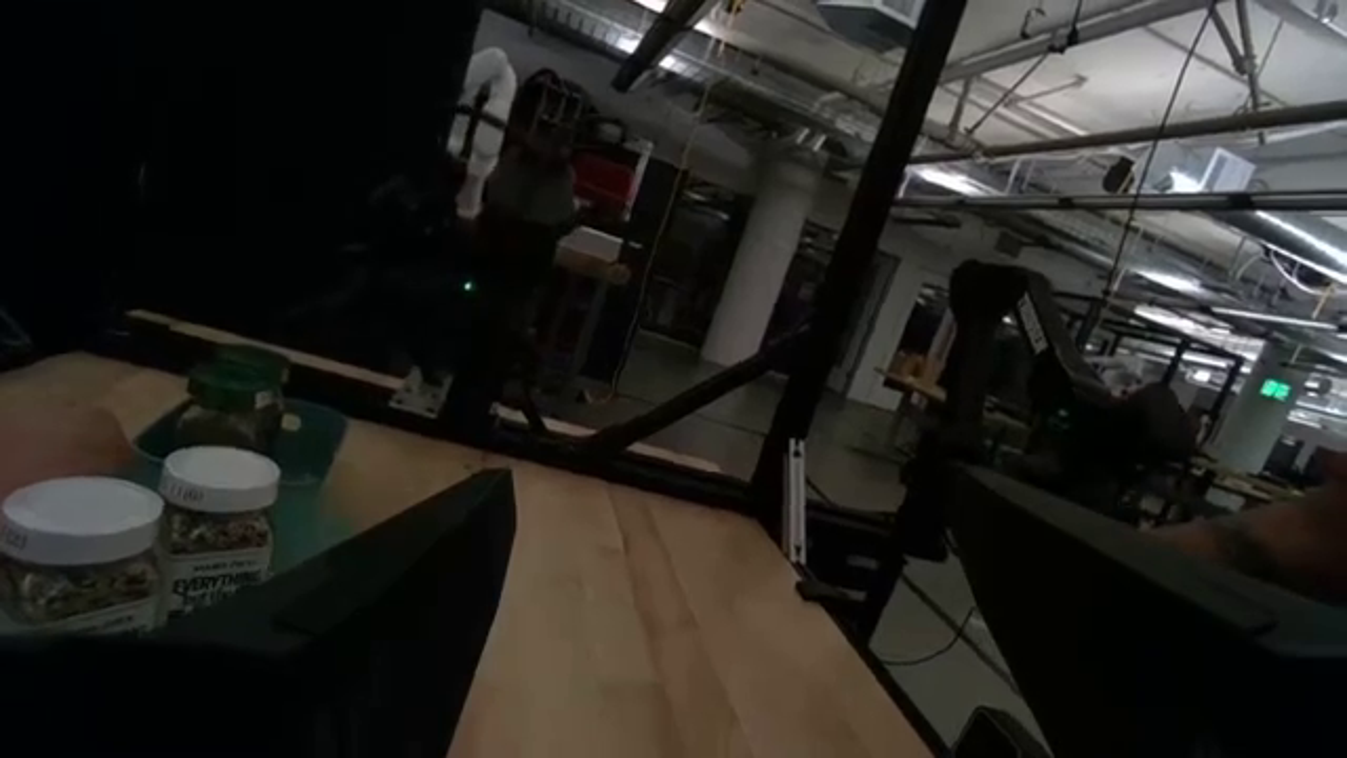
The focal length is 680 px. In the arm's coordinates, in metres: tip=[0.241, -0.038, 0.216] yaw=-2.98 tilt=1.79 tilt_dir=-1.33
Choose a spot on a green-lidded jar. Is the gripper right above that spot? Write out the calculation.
Green-lidded jar: at (226, 417)
Spot straight below the gripper: below the picture
Gap right in the picture ≈ -0.260 m
Gap up in the picture ≈ 0.302 m
Picture right, in the arm's axes = (cos(yaw), sin(yaw)) = (cos(-2.98), sin(-2.98)) = (-0.987, -0.161)
Picture up, in the arm's axes = (-sin(yaw), cos(yaw)) = (0.161, -0.987)
Move = gap right × picture right + gap up × picture up = -0.260 × (-0.987, -0.161) + 0.302 × (0.161, -0.987) = (0.305, -0.256) m
Goal = tip + move = (0.241, -0.038) + (0.305, -0.256) = (0.546, -0.294) m
Length of the move = √(0.305² + (-0.256)²) = 0.398 m
Lined up (within 0.02 m)? 0.398 ≥ 0.02, so no
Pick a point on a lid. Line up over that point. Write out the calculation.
Lid: at (81, 519)
Spot straight below the gripper: below the picture
Gap right in the picture ≈ -0.195 m
Gap up in the picture ≈ 0.125 m
Picture right, in the arm's axes = (cos(yaw), sin(yaw)) = (cos(-2.98), sin(-2.98)) = (-0.987, -0.161)
Picture up, in the arm's axes = (-sin(yaw), cos(yaw)) = (0.161, -0.987)
Move = gap right × picture right + gap up × picture up = -0.195 × (-0.987, -0.161) + 0.125 × (0.161, -0.987) = (0.213, -0.092) m
Goal = tip + move = (0.241, -0.038) + (0.213, -0.092) = (0.454, -0.130) m
Length of the move = √(0.213² + (-0.092)²) = 0.232 m
Lined up already (within 0.02 m)? 0.232 ≥ 0.02, so no
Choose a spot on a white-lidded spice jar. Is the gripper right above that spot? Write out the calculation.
White-lidded spice jar: at (222, 481)
Spot straight below the gripper: below the picture
Gap right in the picture ≈ -0.184 m
Gap up in the picture ≈ 0.182 m
Picture right, in the arm's axes = (cos(yaw), sin(yaw)) = (cos(-2.98), sin(-2.98)) = (-0.987, -0.161)
Picture up, in the arm's axes = (-sin(yaw), cos(yaw)) = (0.161, -0.987)
Move = gap right × picture right + gap up × picture up = -0.184 × (-0.987, -0.161) + 0.182 × (0.161, -0.987) = (0.211, -0.150) m
Goal = tip + move = (0.241, -0.038) + (0.211, -0.150) = (0.452, -0.188) m
Length of the move = √(0.211² + (-0.150)²) = 0.259 m
Lined up (within 0.02 m)? 0.259 ≥ 0.02, so no
